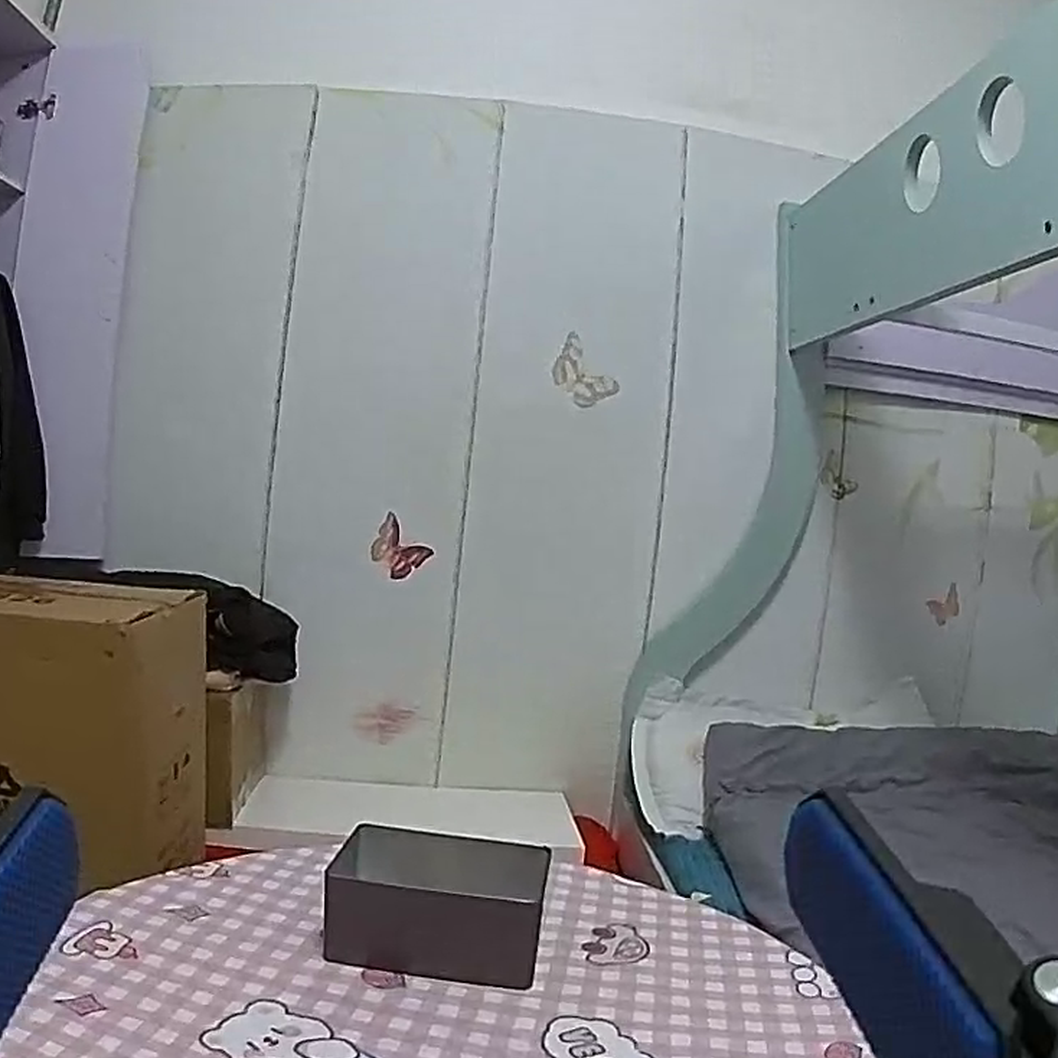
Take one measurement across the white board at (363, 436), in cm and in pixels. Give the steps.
Actual span ≈ 38.8 cm
Edges: (277, 428), (469, 447)
Span in pixels = √((469 − 277)² + (447 − 428)²) = 193 px
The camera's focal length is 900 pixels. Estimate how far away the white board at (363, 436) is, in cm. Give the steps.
Distance from the camera = focal length × actual span / span in pixels = 900 × 38.8 / 193 = 180.9 cm
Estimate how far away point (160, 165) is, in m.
1.743
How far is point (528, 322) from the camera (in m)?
1.748
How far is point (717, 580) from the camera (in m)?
1.751
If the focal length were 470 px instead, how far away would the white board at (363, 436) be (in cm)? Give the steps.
Distance from the camera = focal length × actual span / span in pixels = 470 × 38.8 / 193 = 94.5 cm
